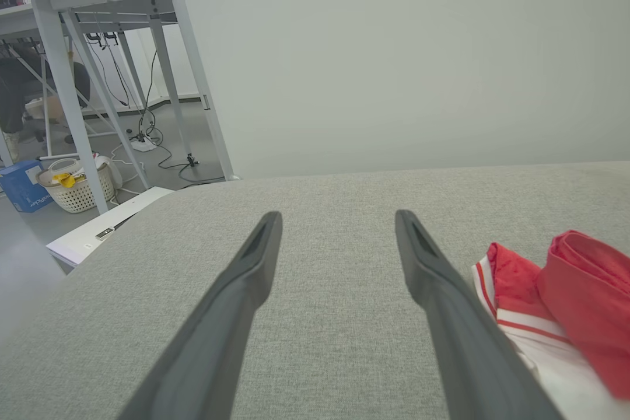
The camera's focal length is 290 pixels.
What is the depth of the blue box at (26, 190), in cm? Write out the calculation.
True size: about 19.4 cm
Edge pixels: (15, 163), (34, 210)
Size in the image = sqrt((34 - 15)^2 + (210 - 163)^2) = 51 px
Distance from the camera = focal length * true size / size in the image = 290 * 19.4 / 51 = 110.3 cm
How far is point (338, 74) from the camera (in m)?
0.56
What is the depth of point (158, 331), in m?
0.22
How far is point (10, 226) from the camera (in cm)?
102.9
